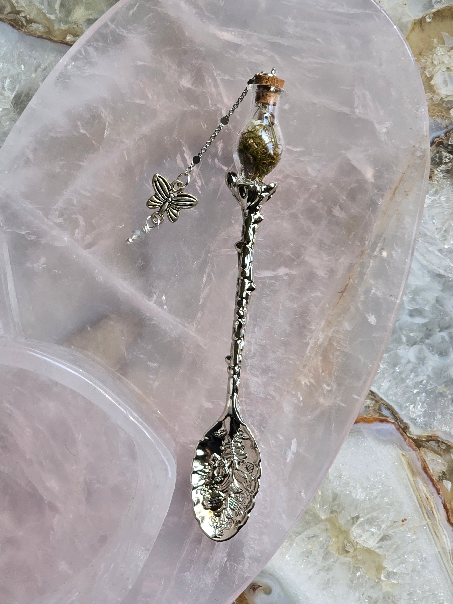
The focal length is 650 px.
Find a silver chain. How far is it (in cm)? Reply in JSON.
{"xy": [179, 183], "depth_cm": 17.5}
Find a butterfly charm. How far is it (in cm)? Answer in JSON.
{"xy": [169, 199], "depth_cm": 17.3}
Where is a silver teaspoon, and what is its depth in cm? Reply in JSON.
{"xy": [230, 432], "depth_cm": 17.4}
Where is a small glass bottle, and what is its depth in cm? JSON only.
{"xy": [261, 131], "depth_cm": 16.3}
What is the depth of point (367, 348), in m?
0.17
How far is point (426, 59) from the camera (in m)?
0.19
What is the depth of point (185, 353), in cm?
18.0
